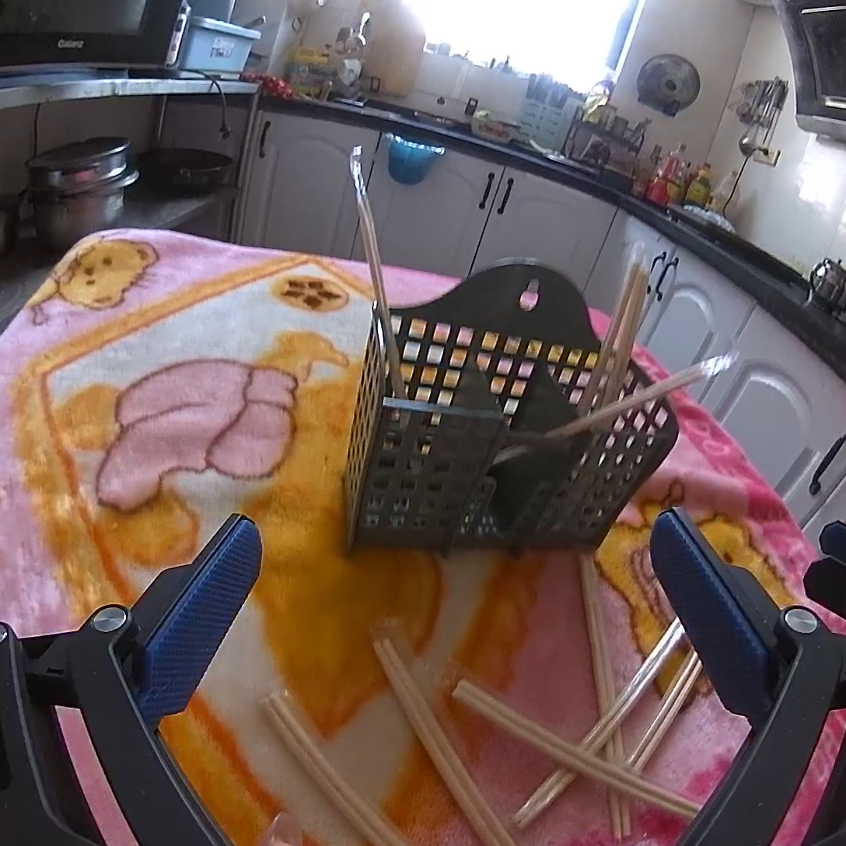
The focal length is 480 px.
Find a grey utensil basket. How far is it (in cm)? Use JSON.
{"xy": [498, 356], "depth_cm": 29.1}
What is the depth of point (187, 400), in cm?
31.8
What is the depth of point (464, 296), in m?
0.267
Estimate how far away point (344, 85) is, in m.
1.514
